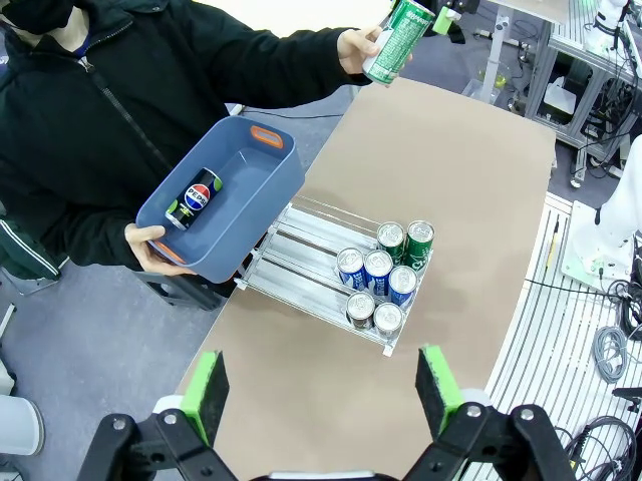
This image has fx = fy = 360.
is the point at (x=261, y=246) more distant from the lens than the point at (x=570, y=74)
Format: JSON
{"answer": false}
is the point at (x=565, y=120) more distant from the lens than the point at (x=275, y=371)
Format: JSON
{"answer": true}
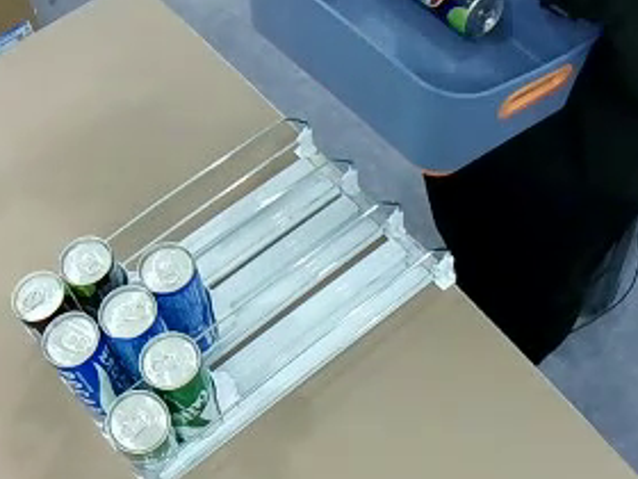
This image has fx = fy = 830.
is the point at (x=420, y=229) more distant from the lens than the point at (x=105, y=382)
Format: JSON
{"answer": true}
